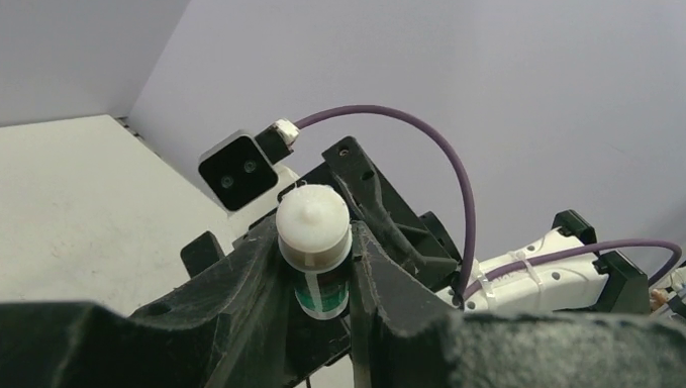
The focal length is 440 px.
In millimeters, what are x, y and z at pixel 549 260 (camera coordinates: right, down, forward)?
(190, 61, 409)

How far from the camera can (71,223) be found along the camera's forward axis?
1.971 ft

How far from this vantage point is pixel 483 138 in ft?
2.657

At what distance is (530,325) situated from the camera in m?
0.034

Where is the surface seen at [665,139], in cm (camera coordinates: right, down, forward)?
(55.7, -9.4, 75.9)

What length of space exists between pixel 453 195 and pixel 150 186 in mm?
558

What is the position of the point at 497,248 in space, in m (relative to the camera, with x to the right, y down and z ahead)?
(0.298, 0.104, 0.855)

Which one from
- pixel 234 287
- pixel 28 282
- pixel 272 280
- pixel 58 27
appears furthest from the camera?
pixel 58 27

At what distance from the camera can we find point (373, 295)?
0.084 meters

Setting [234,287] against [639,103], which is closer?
[234,287]

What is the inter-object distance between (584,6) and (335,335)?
0.756m

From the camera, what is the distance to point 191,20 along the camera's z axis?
0.854 meters

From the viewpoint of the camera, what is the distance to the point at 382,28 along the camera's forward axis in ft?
2.600

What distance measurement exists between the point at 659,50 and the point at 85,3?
3.024 feet

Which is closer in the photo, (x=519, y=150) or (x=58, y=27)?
(x=58, y=27)

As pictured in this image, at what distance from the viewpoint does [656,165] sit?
2.533 feet

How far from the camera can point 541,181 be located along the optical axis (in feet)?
2.663

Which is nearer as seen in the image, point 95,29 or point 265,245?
point 265,245

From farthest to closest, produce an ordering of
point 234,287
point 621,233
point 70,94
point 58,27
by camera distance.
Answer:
point 621,233 → point 70,94 → point 58,27 → point 234,287

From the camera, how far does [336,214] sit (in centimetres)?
10.7

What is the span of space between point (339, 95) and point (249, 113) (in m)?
0.193

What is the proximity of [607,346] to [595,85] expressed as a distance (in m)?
0.861

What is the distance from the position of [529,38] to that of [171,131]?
726 millimetres
